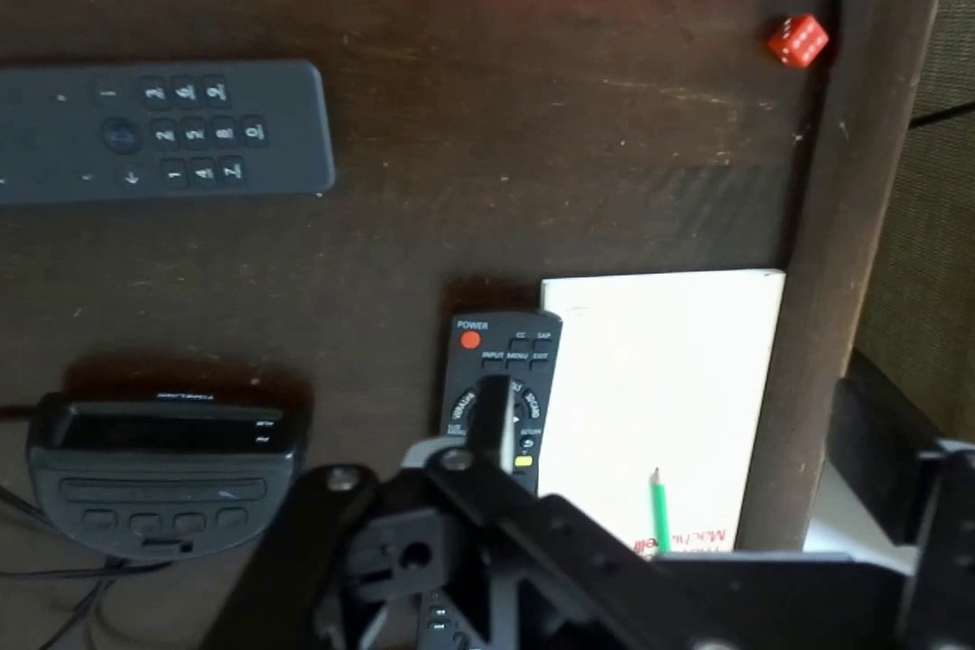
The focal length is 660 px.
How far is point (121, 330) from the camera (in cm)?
27.0
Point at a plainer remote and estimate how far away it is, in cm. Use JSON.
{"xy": [234, 135], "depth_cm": 22.6}
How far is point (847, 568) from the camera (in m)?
0.093
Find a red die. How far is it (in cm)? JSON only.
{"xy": [800, 41], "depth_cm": 27.5}
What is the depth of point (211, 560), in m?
0.328
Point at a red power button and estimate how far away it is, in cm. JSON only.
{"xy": [471, 341], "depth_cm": 28.2}
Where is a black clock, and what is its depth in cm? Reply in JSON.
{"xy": [168, 469], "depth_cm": 25.2}
